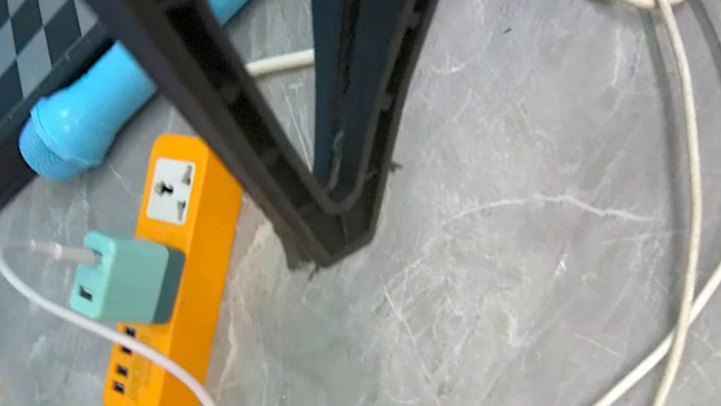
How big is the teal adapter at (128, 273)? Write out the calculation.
True span ~ 4.1 cm
Endpoints: (117, 323), (137, 240)
Span in the image = sqrt((137 - 117)**2 + (323 - 240)**2) = 85 px
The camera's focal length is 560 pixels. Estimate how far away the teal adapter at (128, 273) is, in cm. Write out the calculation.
Distance = focal length * true span / span in the image = 560 * 4.1 / 85 = 27.0 cm
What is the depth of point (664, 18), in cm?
23.0
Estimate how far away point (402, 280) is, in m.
0.285
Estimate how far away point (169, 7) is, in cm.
7.3
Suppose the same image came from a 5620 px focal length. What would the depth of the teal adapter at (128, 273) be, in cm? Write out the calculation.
Distance = focal length * true span / span in the image = 5620 * 4.1 / 85 = 271.1 cm
